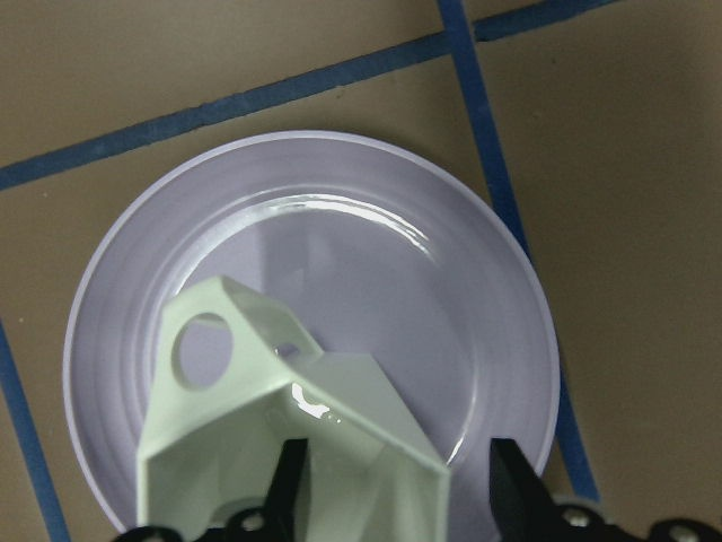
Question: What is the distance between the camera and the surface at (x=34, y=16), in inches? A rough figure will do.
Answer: 9 inches

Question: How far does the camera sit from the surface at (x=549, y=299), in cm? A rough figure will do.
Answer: 23 centimeters

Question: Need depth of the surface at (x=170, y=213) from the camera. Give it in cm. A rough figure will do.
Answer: 22 centimeters

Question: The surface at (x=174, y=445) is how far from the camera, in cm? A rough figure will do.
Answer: 16 centimeters

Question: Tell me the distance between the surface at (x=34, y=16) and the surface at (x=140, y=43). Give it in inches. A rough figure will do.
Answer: 2 inches

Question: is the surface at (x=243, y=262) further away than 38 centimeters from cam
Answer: no

